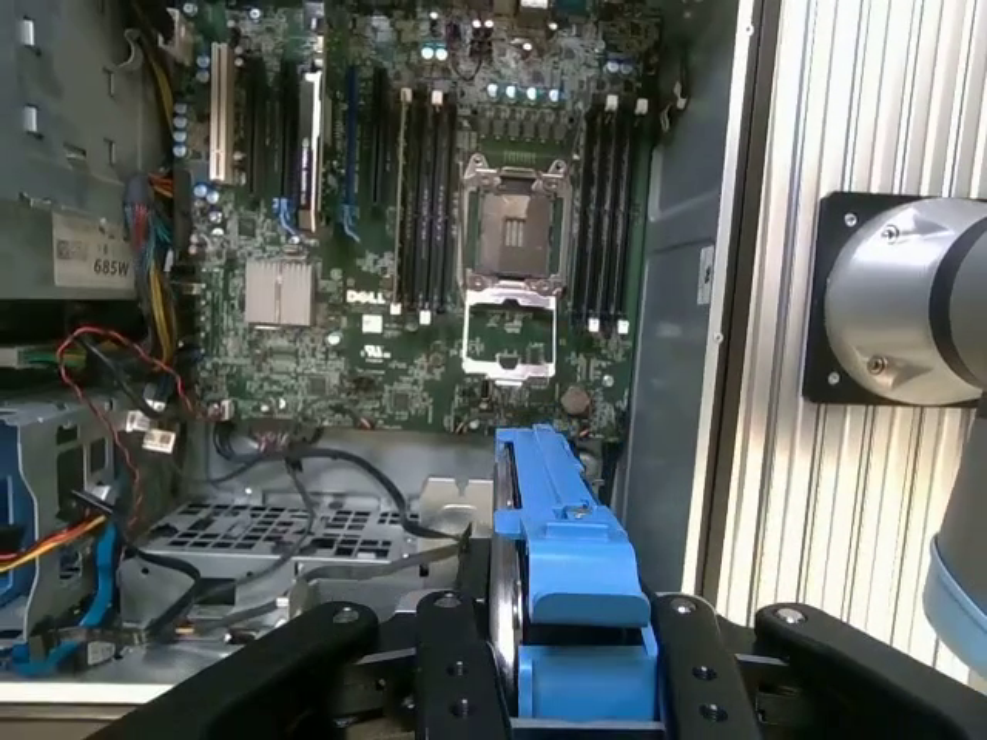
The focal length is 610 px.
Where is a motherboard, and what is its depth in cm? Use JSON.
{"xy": [412, 181], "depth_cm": 41.6}
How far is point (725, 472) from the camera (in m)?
0.30
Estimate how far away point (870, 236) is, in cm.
44.4
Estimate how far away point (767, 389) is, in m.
0.48
